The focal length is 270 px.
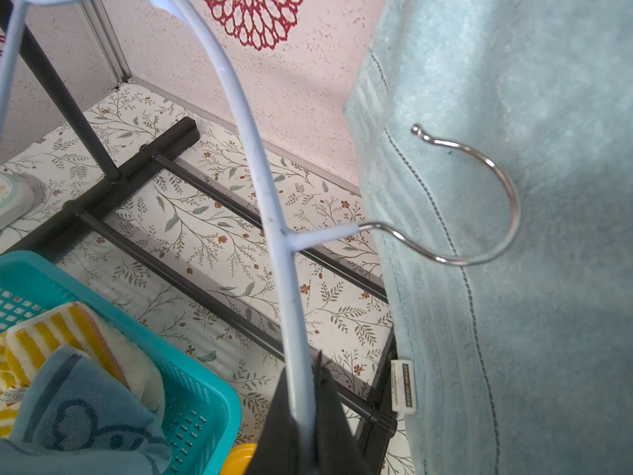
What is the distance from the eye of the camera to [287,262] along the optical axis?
91mm

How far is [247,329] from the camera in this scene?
0.39 meters

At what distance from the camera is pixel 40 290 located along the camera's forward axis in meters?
0.34

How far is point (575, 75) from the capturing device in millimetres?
88

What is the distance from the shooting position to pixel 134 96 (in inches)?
24.45

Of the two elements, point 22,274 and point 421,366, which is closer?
point 421,366

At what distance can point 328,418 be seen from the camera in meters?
0.07

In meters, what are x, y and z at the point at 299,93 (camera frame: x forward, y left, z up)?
(0.511, 0.034, 0.262)

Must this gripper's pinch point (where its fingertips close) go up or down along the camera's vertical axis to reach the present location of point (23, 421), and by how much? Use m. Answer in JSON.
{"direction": "down", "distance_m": 0.107}

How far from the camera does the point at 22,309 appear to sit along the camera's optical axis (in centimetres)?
34.0

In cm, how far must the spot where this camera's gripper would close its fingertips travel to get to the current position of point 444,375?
11.2

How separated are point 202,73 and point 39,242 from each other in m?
0.43

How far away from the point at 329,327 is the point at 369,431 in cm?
13.8

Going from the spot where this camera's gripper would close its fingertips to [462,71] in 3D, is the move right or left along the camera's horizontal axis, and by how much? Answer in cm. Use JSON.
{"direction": "right", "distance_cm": 8.0}

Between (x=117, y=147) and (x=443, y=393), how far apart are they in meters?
0.68

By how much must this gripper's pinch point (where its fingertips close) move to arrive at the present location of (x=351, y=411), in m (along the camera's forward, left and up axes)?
(0.287, -0.052, -0.182)

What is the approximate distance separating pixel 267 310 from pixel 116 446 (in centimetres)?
22.8

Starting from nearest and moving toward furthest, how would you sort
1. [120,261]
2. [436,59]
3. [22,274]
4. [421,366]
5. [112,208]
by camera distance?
[436,59] < [421,366] < [22,274] < [120,261] < [112,208]

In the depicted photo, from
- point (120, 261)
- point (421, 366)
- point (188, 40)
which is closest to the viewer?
point (421, 366)

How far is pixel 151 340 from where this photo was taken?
292mm

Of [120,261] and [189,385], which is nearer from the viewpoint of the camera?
[189,385]

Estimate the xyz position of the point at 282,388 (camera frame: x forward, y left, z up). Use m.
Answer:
(0.082, 0.011, -0.043)

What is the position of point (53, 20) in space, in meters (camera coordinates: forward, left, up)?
(0.515, 0.540, 0.413)

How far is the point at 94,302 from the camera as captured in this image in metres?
0.30

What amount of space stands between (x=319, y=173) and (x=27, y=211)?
54.8cm

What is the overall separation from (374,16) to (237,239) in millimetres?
391
